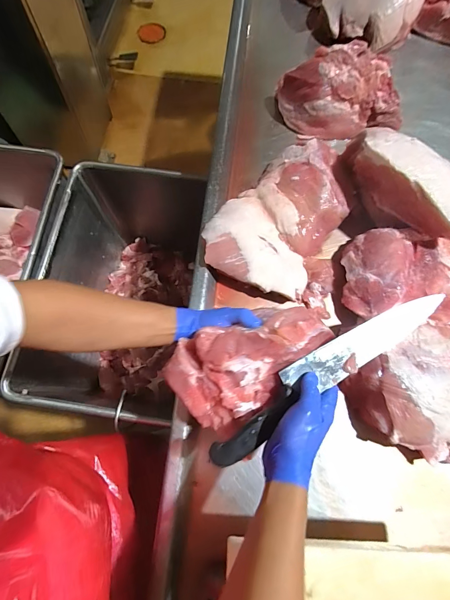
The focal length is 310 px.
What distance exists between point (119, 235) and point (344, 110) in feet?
2.78

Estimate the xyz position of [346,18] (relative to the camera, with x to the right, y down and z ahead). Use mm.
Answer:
(279, -643, 698)

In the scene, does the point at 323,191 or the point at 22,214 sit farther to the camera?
the point at 22,214

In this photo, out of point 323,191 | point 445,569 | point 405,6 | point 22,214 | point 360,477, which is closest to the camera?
point 445,569

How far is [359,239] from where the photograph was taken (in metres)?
0.55

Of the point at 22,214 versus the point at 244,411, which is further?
the point at 22,214

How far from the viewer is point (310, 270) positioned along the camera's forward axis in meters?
0.56

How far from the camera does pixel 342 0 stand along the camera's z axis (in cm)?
67.8

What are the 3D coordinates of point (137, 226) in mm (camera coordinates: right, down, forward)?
(-330, -277, 1156)

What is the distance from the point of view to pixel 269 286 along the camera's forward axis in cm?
52.9

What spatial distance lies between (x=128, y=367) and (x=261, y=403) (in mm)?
822

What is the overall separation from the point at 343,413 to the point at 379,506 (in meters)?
0.14

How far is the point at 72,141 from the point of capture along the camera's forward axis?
58.57 inches

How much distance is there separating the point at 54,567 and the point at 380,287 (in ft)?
1.73

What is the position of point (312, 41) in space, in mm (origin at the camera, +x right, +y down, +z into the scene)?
(216, -633, 749)

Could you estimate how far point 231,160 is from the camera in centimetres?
63.2

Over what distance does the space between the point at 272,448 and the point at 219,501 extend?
0.660 ft

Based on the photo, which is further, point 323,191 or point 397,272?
point 323,191

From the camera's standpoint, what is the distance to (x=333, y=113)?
62.4cm

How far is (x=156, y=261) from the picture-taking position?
48.12 inches

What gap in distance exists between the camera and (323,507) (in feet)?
1.52

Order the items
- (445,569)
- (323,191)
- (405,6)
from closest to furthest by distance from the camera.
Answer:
(445,569) < (323,191) < (405,6)

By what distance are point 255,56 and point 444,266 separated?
64.2cm
